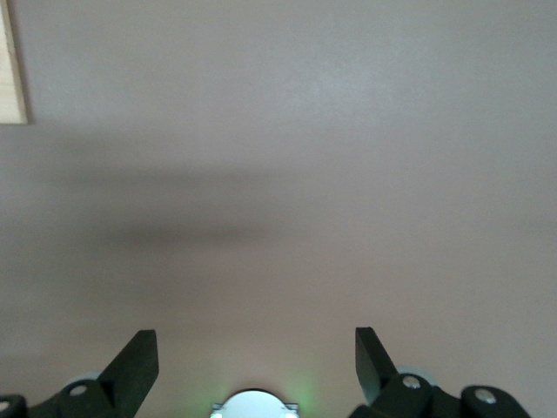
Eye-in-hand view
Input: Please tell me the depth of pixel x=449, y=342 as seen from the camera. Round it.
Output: roughly 68 cm
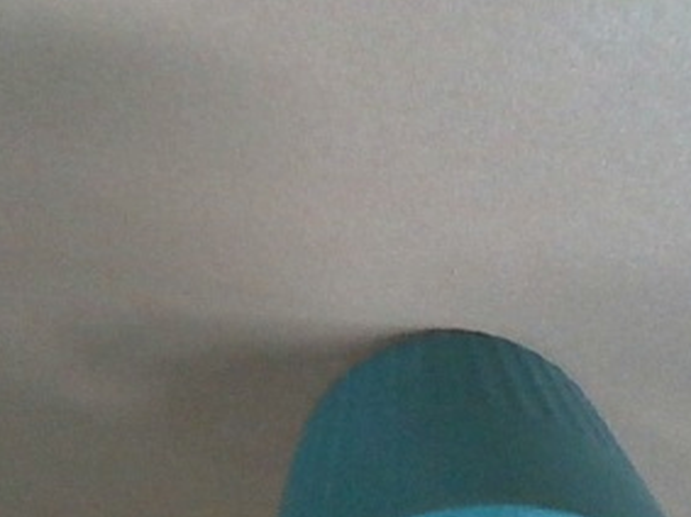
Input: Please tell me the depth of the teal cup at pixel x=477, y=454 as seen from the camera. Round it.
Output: roughly 14 cm
